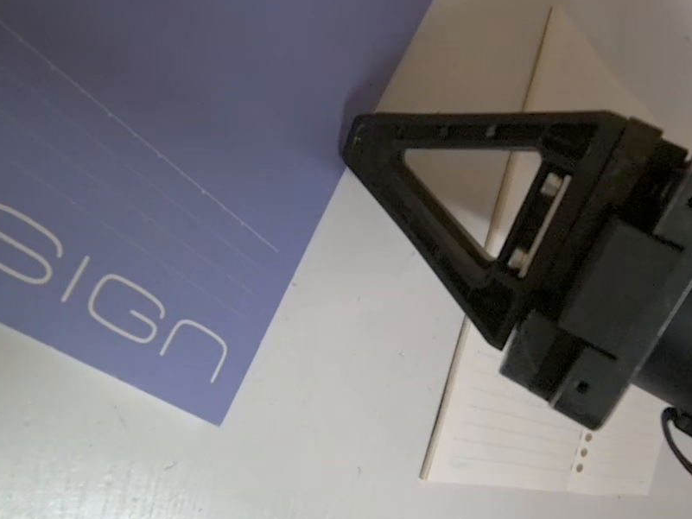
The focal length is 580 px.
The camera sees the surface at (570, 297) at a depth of 158 mm.
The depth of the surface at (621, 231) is 150 mm.
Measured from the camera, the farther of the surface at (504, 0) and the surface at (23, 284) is the surface at (504, 0).
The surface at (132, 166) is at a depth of 157 mm.
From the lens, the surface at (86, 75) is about 148 mm away.
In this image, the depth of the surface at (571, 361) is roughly 160 mm.
